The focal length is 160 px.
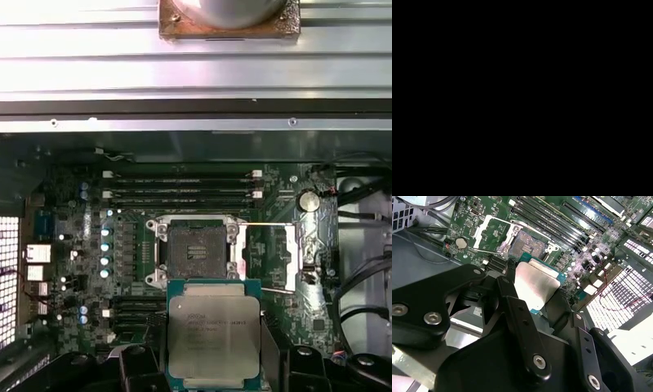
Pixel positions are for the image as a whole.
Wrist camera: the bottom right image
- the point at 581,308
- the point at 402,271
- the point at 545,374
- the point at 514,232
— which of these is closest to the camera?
the point at 545,374

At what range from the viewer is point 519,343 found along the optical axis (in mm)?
65

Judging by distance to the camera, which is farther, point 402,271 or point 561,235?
point 561,235

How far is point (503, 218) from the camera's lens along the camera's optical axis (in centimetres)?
27.8

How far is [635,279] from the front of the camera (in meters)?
0.262

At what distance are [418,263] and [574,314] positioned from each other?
0.265 meters

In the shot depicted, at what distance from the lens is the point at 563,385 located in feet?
0.212

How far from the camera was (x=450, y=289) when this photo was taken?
0.258 ft

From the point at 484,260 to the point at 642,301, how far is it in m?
0.268

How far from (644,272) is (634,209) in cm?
10.8

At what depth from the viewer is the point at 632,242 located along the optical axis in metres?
0.273

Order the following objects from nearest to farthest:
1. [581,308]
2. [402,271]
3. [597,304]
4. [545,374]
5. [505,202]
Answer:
[545,374], [402,271], [505,202], [597,304], [581,308]

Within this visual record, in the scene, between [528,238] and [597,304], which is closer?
[528,238]

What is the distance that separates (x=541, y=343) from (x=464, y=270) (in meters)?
0.062

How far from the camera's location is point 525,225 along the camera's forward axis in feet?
0.925

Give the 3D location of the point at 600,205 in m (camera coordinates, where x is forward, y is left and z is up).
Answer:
(0.212, -0.104, 0.116)

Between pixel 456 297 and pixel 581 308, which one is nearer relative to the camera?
pixel 456 297

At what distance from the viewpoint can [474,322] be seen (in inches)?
8.87

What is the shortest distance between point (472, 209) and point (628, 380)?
0.293m

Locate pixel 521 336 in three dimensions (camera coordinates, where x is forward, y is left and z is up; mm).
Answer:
(68, 0, -18)

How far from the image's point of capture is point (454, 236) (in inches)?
11.72

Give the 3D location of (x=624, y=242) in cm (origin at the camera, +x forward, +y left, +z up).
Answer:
(29.0, -18.5, 9.3)

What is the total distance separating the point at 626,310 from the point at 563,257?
14.2 centimetres
